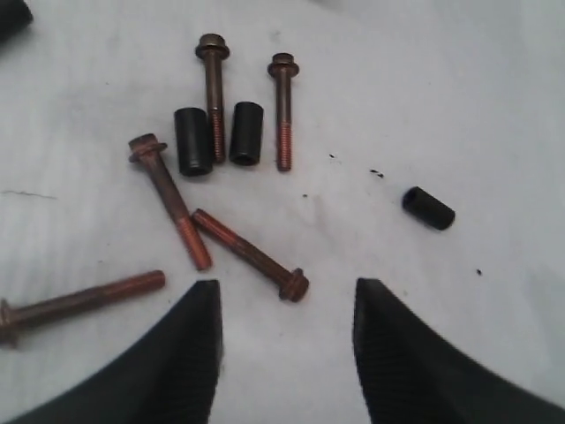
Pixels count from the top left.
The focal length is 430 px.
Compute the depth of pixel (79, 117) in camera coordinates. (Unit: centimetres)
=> 22.0 centimeters
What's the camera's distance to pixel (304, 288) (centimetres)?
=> 24.2 centimeters
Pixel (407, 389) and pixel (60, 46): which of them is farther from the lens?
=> Pixel (60, 46)
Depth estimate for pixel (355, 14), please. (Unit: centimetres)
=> 33.6 centimeters
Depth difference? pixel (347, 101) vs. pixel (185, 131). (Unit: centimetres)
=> 8.1 centimeters
